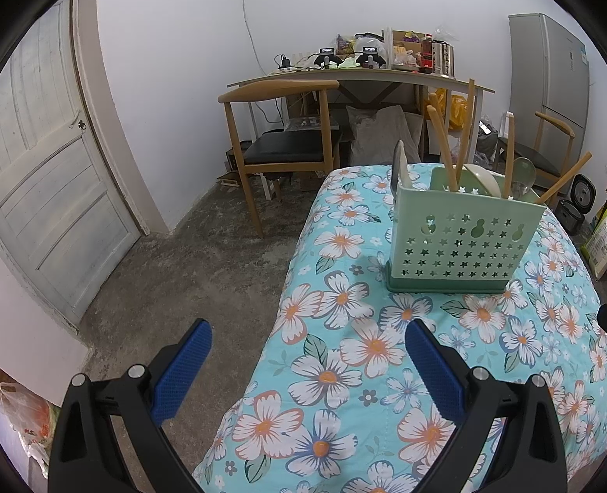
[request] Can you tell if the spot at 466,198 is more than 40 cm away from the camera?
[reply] nope
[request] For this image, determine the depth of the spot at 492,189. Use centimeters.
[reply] roughly 17.6 cm
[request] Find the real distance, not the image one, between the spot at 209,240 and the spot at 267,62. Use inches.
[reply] roughly 74.5 in
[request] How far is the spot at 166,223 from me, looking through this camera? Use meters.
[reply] roughly 1.285 m
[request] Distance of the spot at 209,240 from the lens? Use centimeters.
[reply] roughly 120.7 cm
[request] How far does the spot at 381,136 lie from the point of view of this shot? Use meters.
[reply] roughly 1.322 m
